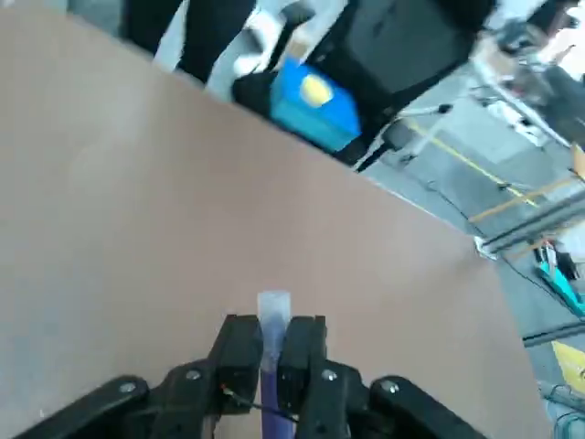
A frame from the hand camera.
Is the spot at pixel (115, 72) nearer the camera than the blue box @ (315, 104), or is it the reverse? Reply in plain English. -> Depth-wise, of the spot at pixel (115, 72) and the blue box @ (315, 104), the nearer is the spot at pixel (115, 72).
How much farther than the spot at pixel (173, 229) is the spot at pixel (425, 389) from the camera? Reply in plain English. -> The depth gap between the spot at pixel (173, 229) and the farther spot at pixel (425, 389) is 9.0cm.
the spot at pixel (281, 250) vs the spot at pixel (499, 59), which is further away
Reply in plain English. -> As for the spot at pixel (281, 250) and the spot at pixel (499, 59), the farther away is the spot at pixel (499, 59).
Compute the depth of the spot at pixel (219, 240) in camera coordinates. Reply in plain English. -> The spot at pixel (219, 240) appears at a camera distance of 51.7cm.
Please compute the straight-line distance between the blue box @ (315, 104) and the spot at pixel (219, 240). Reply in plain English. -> The distance of the blue box @ (315, 104) from the spot at pixel (219, 240) is about 88.5cm.
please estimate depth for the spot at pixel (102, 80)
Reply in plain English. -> The estimated depth of the spot at pixel (102, 80) from the camera is 55.3cm.
